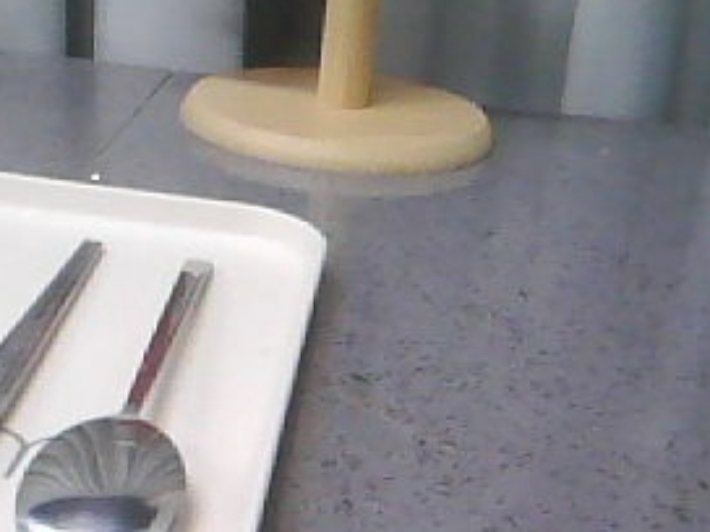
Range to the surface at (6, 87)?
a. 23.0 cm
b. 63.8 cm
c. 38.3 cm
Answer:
b. 63.8 cm
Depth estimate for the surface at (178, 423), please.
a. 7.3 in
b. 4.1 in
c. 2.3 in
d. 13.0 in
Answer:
d. 13.0 in
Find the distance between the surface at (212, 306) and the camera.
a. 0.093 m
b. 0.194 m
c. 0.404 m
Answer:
c. 0.404 m
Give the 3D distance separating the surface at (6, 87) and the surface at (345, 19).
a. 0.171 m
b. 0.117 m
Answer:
a. 0.171 m
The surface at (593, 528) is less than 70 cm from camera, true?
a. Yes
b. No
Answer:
a. Yes
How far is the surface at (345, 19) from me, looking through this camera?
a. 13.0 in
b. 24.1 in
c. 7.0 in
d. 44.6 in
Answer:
b. 24.1 in
